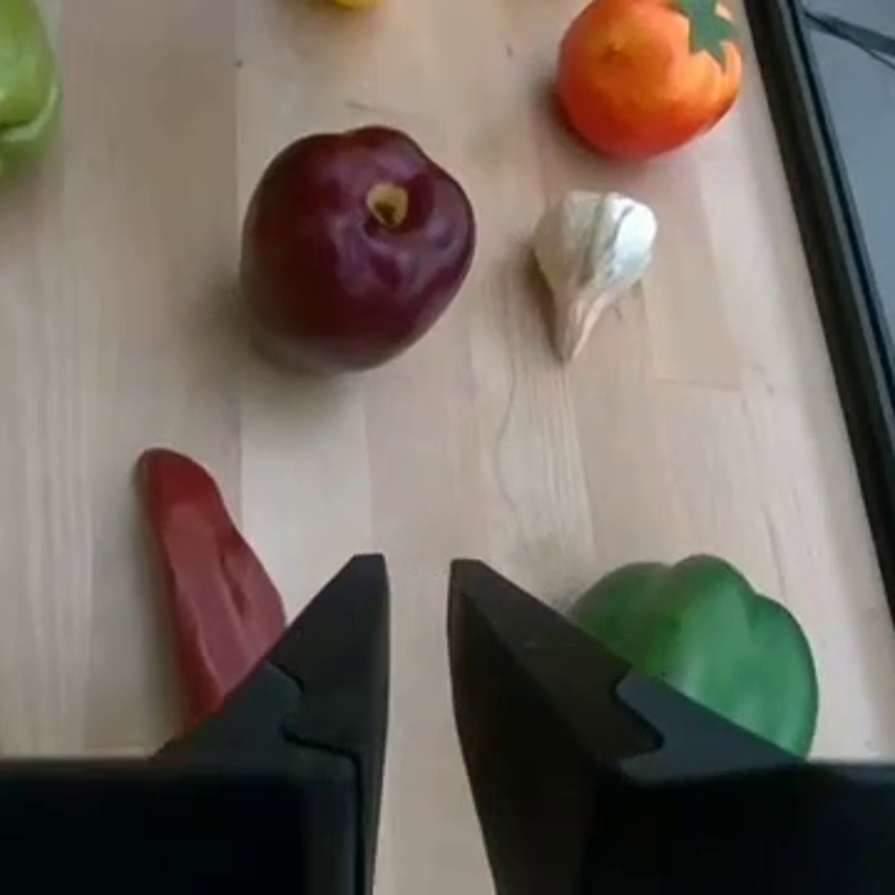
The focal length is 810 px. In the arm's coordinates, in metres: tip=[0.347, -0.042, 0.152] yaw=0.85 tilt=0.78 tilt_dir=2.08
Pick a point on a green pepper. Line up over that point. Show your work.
Green pepper: pixel (699, 650)
Going straight down, the gripper lands at: (222, 685)
Gap right in the image ~ 0.130 m
Gap up in the image ~ 0.009 m
Image right, in the arm's axes = (cos(yaw), sin(yaw)) = (cos(0.85), sin(0.85)) = (0.660, 0.751)
Image up, in the arm's axes = (-sin(yaw), cos(yaw)) = (-0.751, 0.660)
Move = gap right * image right + gap up * image up = 0.130 * (0.660, 0.751) + 0.009 * (-0.751, 0.660) = (0.079, 0.104) m
Goal = tip + move = (0.347, -0.042) + (0.079, 0.104) = (0.426, 0.062) m
Length of the move = sqrt(0.079**2 + 0.104**2) = 0.131 m
Already lined up (within 0.02 m)? 0.131 >= 0.02, so no
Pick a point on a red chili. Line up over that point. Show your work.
Red chili: pixel (210, 585)
Going straight down, the gripper lands at: (222, 685)
Gap right in the image ~ -0.010 m
Gap up in the image ~ 0.024 m
Image right, in the arm's axes = (cos(yaw), sin(yaw)) = (cos(0.85), sin(0.85)) = (0.660, 0.751)
Image up, in the arm's axes = (-sin(yaw), cos(yaw)) = (-0.751, 0.660)
Move = gap right * image right + gap up * image up = -0.010 * (0.660, 0.751) + 0.024 * (-0.751, 0.660) = (-0.025, 0.008) m
Goal = tip + move = (0.347, -0.042) + (-0.025, 0.008) = (0.322, -0.034) m
Length of the move = sqrt((-0.025)**2 + 0.008**2) = 0.026 m
Already lined up (within 0.02 m)? 0.026 >= 0.02, so no
